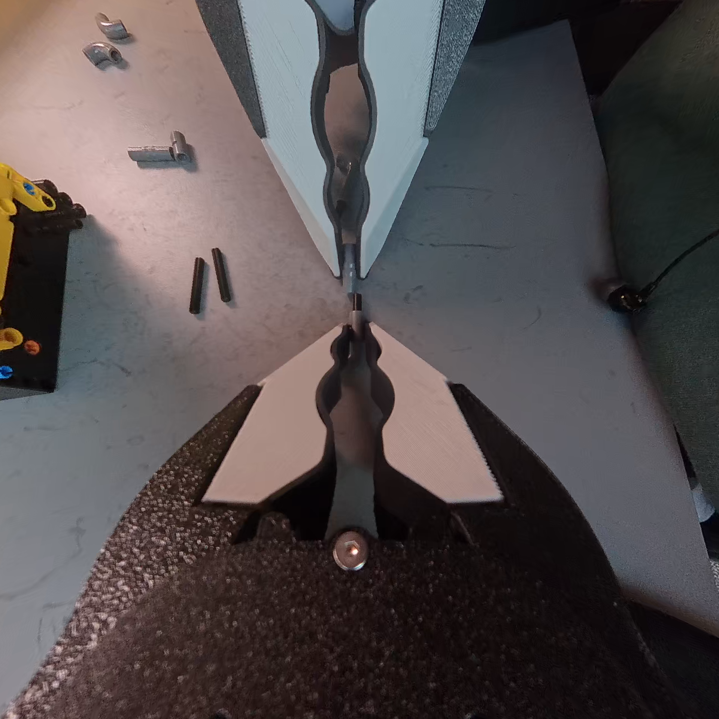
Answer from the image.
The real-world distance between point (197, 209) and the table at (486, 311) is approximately 6.7 in.
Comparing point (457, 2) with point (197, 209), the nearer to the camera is point (457, 2).
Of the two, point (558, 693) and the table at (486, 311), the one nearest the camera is point (558, 693).
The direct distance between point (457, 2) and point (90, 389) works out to 8.4 in.
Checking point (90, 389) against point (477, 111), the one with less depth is point (90, 389).
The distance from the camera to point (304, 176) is 4.8 in.
